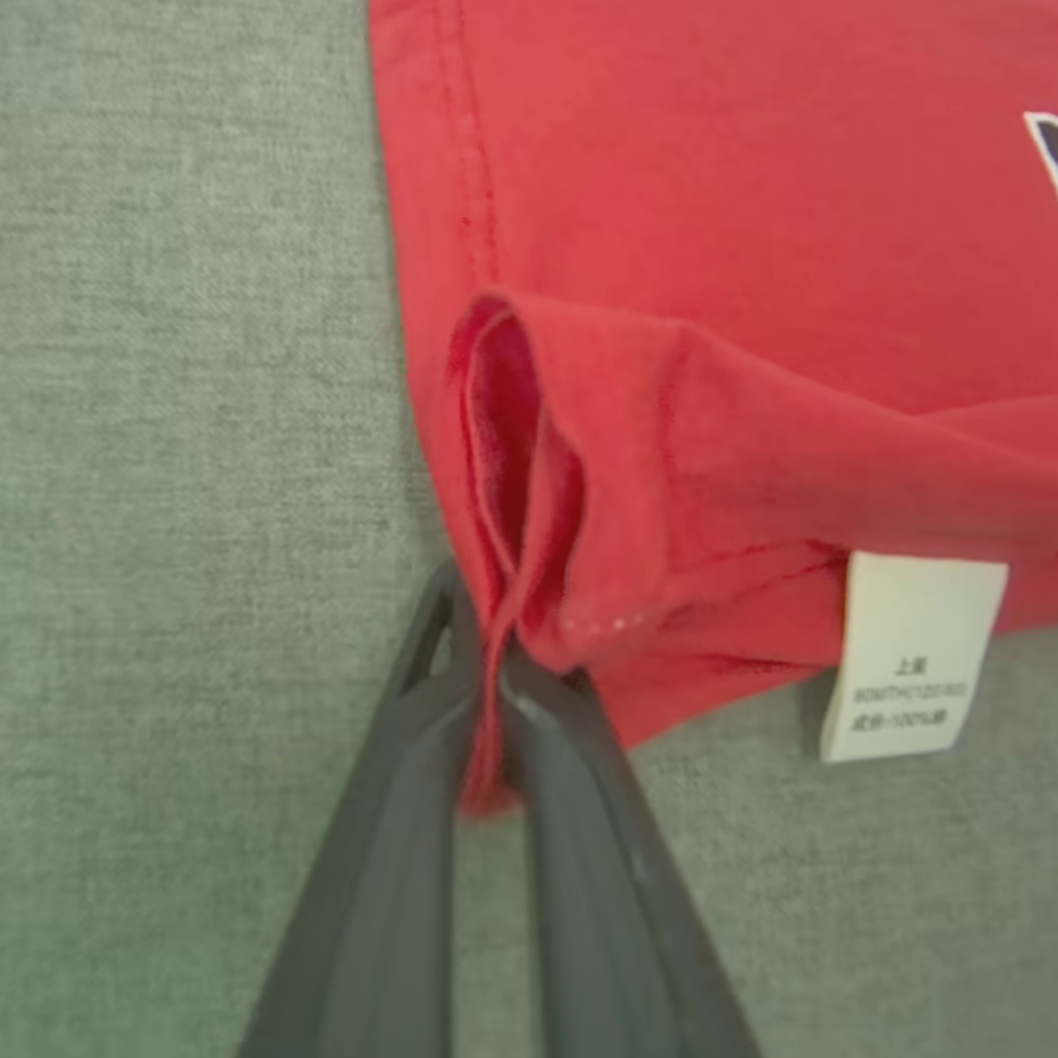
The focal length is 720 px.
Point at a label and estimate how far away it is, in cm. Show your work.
Position in the image: (908, 646)
Edge pixels: (898, 755), (930, 559)
Apparent size = sqrt((930 - 898)^2 + (755 - 559)^2) = 199 px
Real size: about 3.0 cm
Distance = focal length * real size / apparent size = 720 * 3.0 / 199 = 10.9 cm
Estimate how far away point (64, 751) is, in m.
0.091
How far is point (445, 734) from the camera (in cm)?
7.5
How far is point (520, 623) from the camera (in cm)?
8.8
